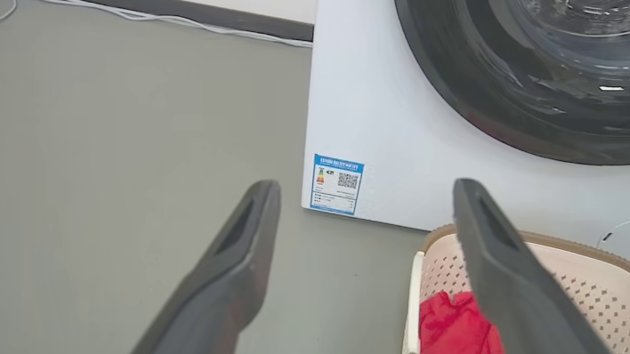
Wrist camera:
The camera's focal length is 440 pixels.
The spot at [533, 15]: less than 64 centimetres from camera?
yes
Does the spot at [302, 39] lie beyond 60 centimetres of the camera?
yes
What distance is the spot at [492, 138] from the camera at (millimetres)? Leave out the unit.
503
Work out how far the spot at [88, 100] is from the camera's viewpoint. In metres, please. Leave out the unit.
0.932
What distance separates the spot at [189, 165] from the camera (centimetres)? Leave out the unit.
81.7
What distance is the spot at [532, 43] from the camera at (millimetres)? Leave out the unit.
450
